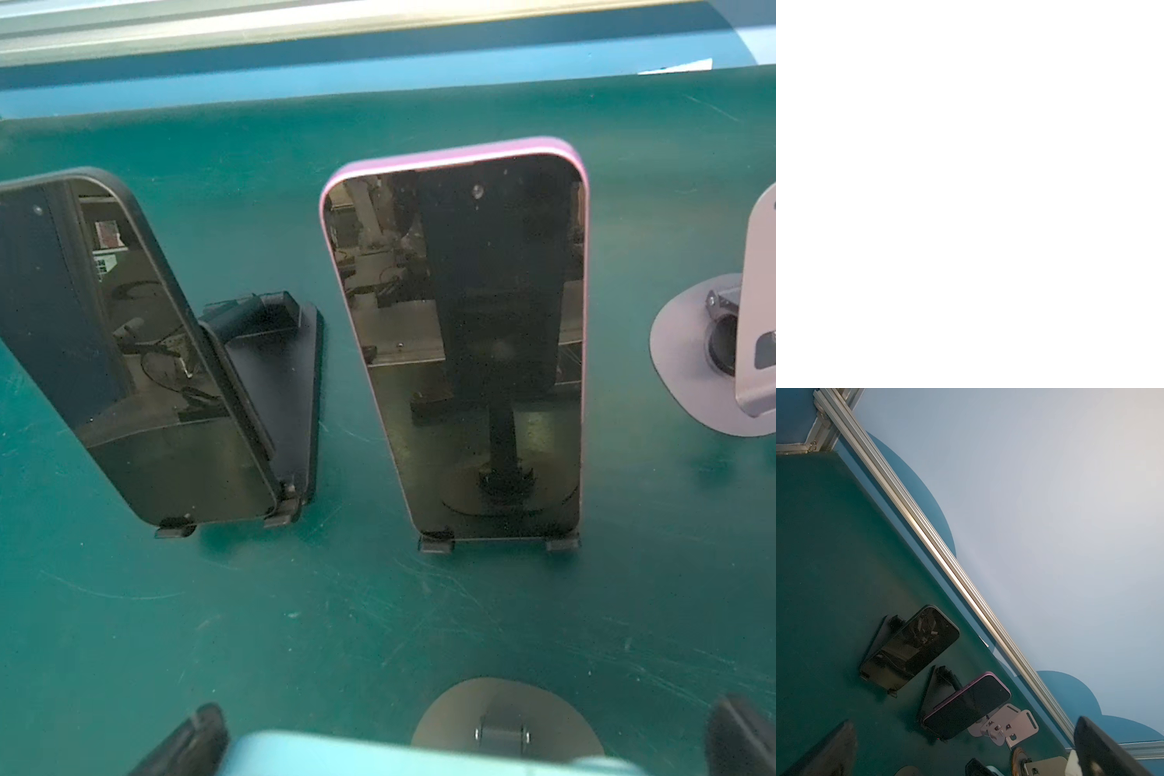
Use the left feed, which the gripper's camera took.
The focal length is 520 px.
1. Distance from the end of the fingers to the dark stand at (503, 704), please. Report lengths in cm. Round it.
It's 14 centimetres.
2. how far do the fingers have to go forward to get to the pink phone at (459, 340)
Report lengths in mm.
Looks like 96 millimetres.
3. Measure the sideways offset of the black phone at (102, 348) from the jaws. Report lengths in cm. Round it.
From here, 13 centimetres left.
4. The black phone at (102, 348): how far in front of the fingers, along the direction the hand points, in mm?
It's 122 millimetres.
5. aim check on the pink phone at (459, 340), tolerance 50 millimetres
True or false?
True.
